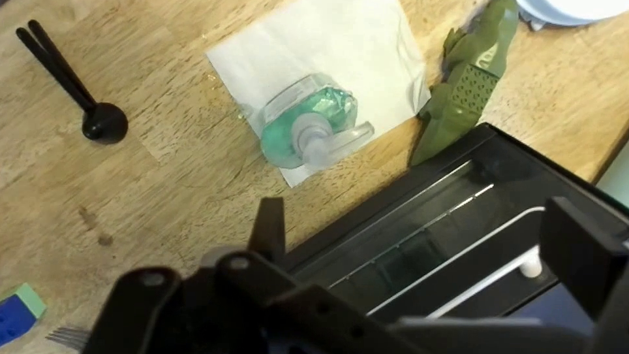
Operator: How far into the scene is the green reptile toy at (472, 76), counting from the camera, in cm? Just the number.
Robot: 38.7
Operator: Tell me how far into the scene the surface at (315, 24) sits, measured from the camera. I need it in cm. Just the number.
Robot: 40.7
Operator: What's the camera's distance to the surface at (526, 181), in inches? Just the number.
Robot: 14.3
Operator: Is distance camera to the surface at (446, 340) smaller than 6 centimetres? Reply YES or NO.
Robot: NO
